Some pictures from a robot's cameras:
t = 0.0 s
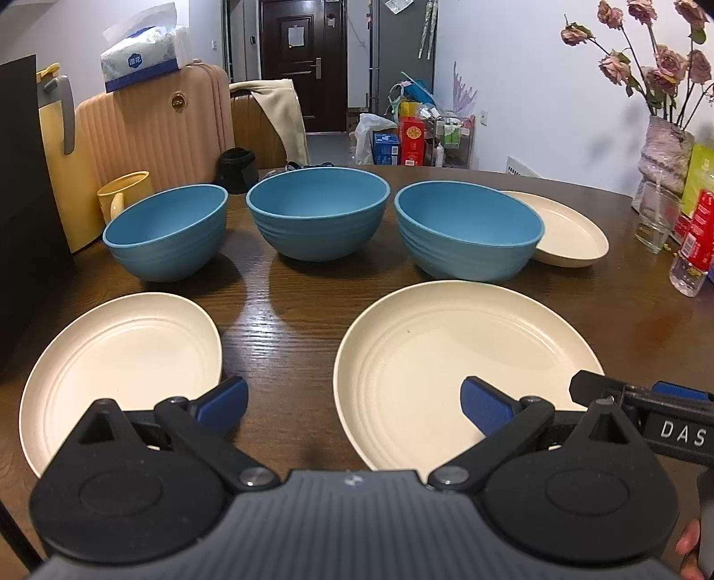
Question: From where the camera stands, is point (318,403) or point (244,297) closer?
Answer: point (318,403)

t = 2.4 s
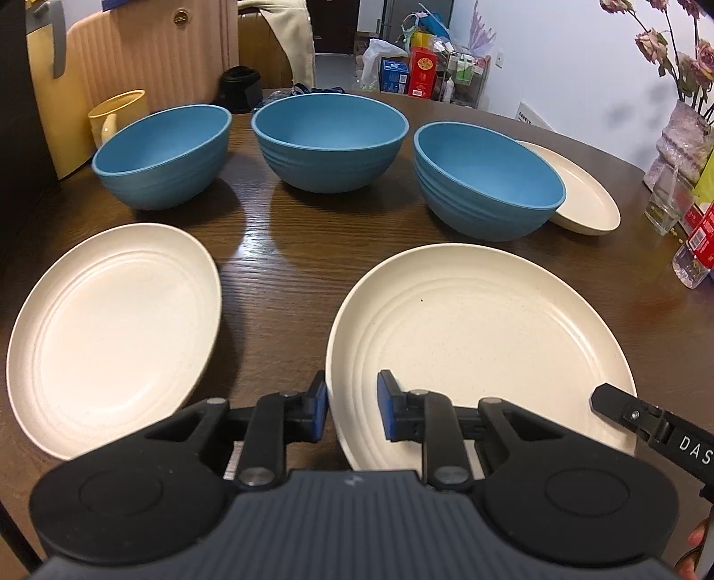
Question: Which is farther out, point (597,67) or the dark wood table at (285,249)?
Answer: point (597,67)

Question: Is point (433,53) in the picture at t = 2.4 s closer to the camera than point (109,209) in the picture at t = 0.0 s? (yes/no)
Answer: no

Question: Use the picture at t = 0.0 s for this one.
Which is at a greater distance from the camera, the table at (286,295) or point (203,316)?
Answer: the table at (286,295)

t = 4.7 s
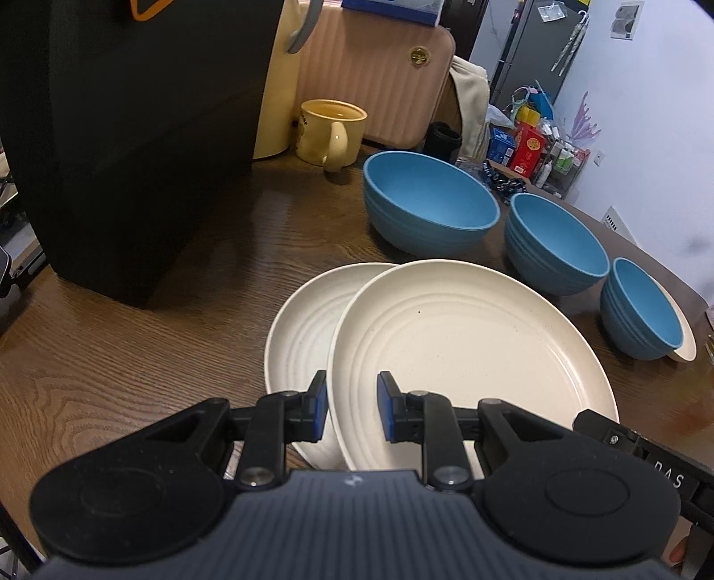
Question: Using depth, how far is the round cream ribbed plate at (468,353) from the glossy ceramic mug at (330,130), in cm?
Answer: 34.7 cm

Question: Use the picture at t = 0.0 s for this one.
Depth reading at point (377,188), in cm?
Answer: 35.9 cm

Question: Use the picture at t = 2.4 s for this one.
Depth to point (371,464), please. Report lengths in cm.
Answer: 13.7 cm

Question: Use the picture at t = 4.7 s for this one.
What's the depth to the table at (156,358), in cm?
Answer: 21.9 cm

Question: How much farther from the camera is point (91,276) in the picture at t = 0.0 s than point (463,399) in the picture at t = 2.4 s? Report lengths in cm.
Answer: 17.1 cm

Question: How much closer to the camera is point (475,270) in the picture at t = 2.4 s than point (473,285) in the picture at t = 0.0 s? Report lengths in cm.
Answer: 5.2 cm

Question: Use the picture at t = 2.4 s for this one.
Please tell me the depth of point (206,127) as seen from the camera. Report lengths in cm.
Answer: 30.8 cm

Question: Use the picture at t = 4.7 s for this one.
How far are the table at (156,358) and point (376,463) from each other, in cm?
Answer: 18.4 cm

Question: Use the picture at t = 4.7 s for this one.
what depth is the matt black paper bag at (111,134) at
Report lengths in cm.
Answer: 14.5 cm

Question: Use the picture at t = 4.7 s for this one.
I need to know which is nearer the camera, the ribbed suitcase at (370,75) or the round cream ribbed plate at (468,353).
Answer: the round cream ribbed plate

